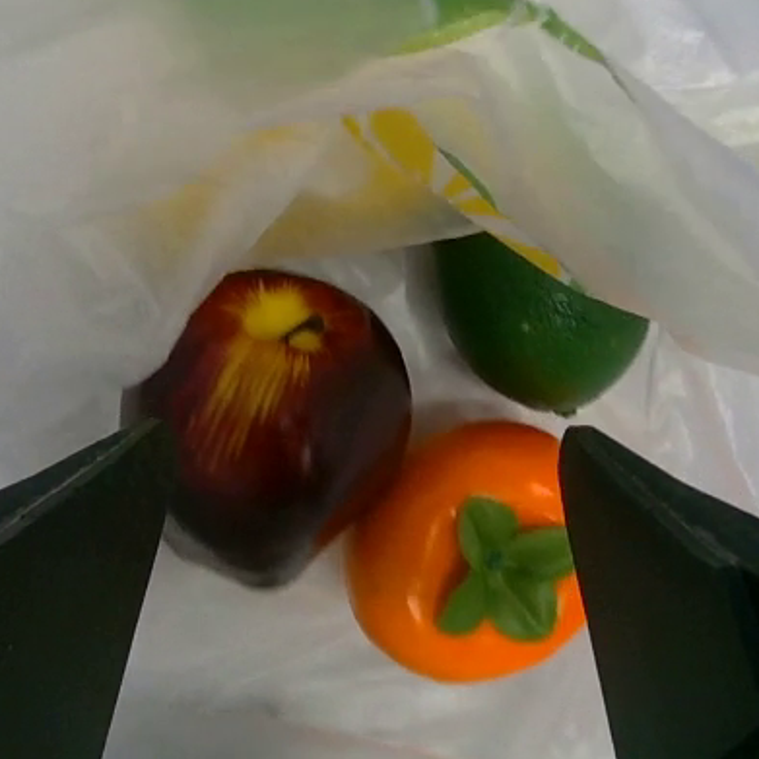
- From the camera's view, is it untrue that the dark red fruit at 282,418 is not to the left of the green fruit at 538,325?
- Yes.
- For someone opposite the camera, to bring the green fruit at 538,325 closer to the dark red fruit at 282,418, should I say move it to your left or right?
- Right.
